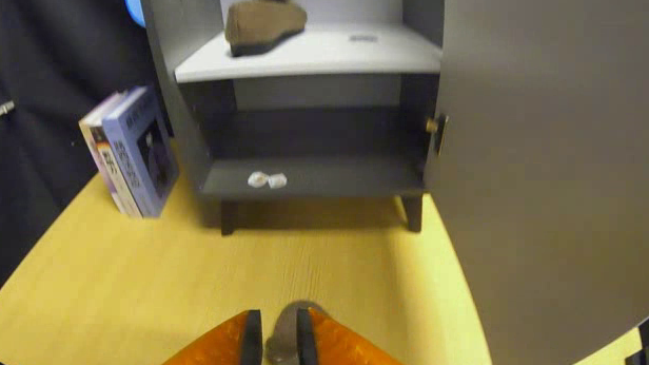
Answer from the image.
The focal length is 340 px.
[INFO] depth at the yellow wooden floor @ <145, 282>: 22 cm
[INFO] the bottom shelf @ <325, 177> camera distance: 22 cm
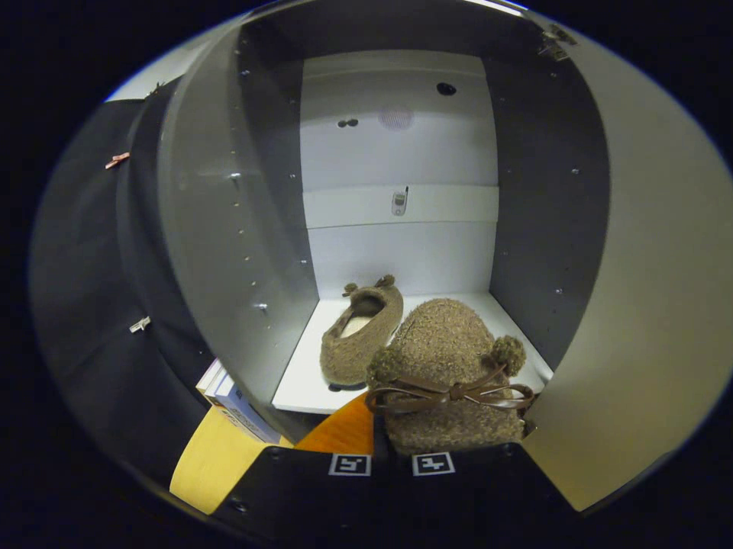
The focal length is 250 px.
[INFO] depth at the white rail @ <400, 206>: 42 cm
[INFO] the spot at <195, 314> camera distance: 16 cm
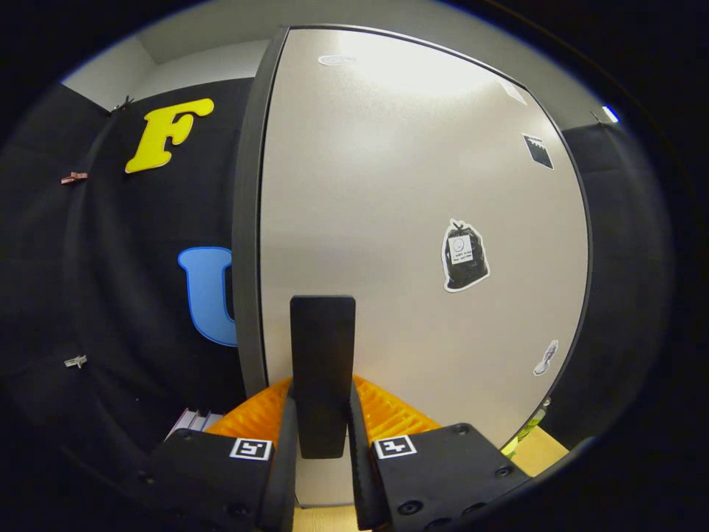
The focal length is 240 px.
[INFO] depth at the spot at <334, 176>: 13 cm
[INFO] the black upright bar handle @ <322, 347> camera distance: 10 cm
